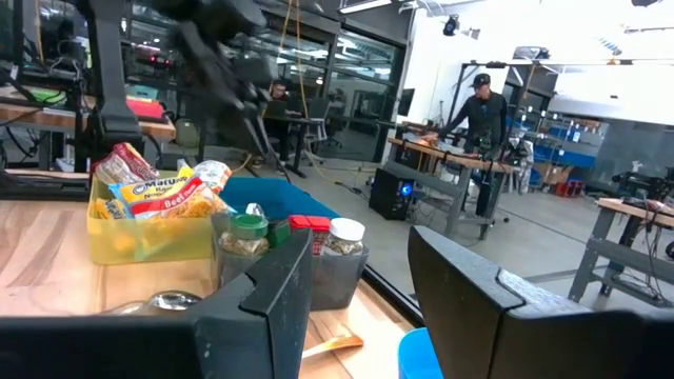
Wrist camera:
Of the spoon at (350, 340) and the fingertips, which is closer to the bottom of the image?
The spoon at (350, 340)
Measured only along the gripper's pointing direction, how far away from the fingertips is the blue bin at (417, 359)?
6.5in
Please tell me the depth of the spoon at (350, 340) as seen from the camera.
15.1in
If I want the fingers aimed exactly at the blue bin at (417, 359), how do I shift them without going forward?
Right 2.8in; down 9.1in
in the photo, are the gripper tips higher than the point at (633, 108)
No
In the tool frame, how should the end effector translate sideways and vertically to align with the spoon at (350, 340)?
Right 0.2in; down 9.5in
